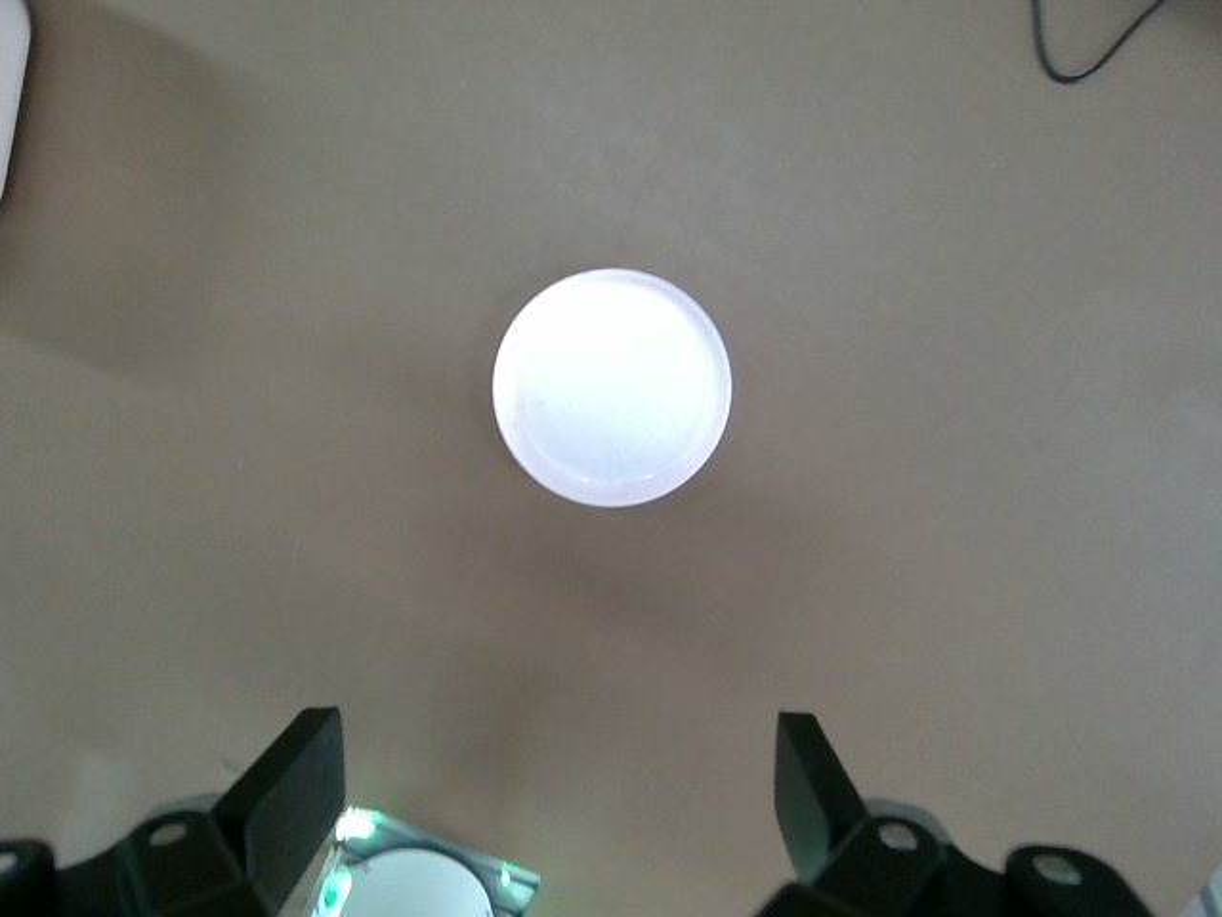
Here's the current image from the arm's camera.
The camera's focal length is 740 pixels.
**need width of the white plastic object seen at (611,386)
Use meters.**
around 0.184 m

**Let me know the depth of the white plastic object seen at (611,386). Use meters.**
around 0.584 m

